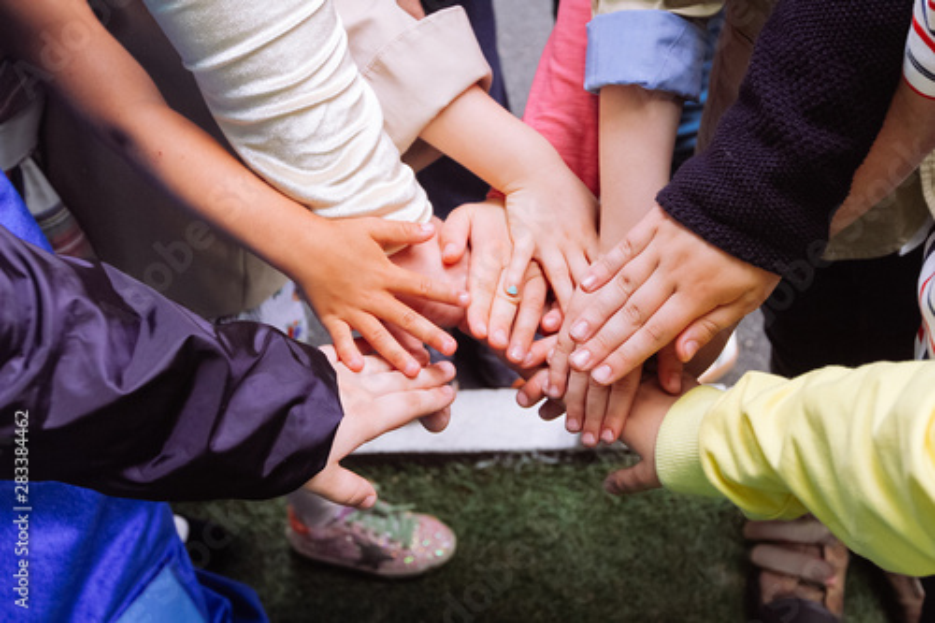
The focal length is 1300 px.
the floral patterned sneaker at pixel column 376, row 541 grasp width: 8 cm
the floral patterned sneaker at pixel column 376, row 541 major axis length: 18 cm
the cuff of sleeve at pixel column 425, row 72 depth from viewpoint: 109 cm
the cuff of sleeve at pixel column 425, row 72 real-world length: 11 cm
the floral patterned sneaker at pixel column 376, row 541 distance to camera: 143 cm
